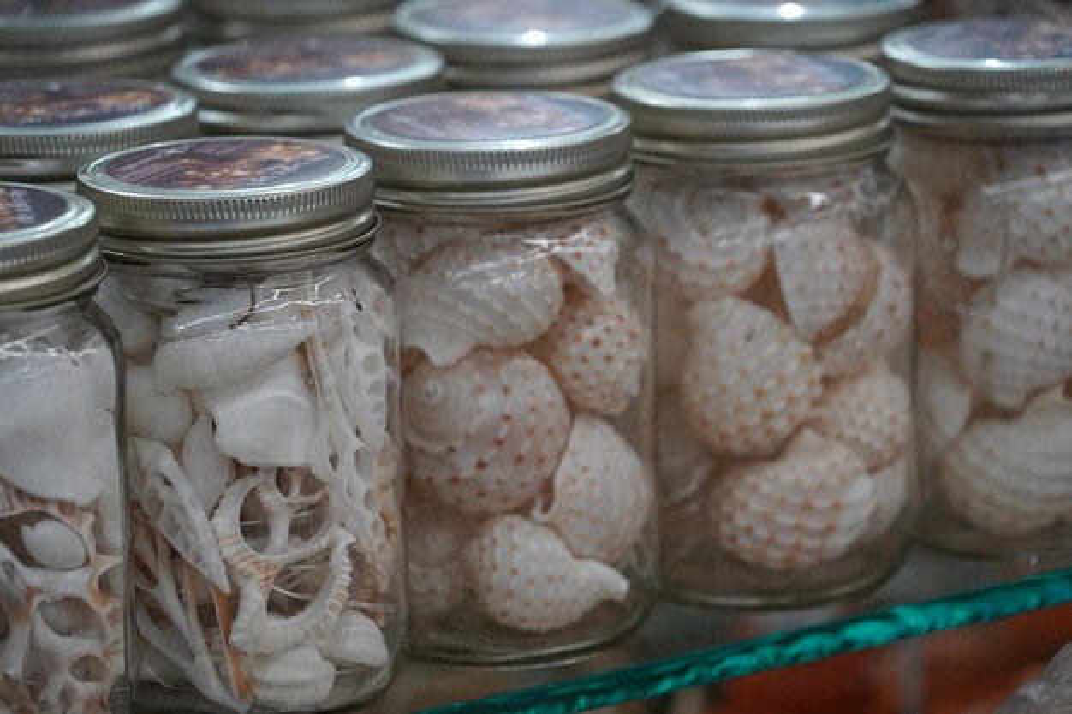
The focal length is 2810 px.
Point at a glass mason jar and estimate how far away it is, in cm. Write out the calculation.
Position in the image: (518, 368)
Edges: (497, 91), (538, 656)
Size in pixels = √((538 - 497)² + (656 - 91)²) = 566 px
True size ≈ 14.9 cm
Depth = focal length × true size / size in pixels = 2810 × 14.9 / 566 = 74.0 cm
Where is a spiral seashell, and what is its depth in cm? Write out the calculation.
Position in the image: (485, 428)
Edges: (406, 440), (569, 418)
Size in pixels = √((569 - 406)² + (440 - 418)²) = 164 px
True size ≈ 4.3 cm
Depth = focal length × true size / size in pixels = 2810 × 4.3 / 164 = 73.7 cm
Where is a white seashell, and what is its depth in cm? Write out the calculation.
Position in the image: (535, 576)
Edges: (464, 553), (622, 600)
Size in pixels = √((622 - 464)² + (600 - 553)²) = 165 px
True size ≈ 4.3 cm
Depth = focal length × true size / size in pixels = 2810 × 4.3 / 165 = 73.2 cm
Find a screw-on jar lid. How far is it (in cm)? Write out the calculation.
Position in the image: (230, 199)
Edges: (79, 192), (370, 196)
Size in pixels = √((370 - 79)² + (196 - 192)²) = 291 px
True size ≈ 7.1 cm
Depth = focal length × true size / size in pixels = 2810 × 7.1 / 291 = 68.6 cm
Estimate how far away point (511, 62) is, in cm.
84.7
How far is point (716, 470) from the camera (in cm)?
78.2
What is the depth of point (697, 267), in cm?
76.6
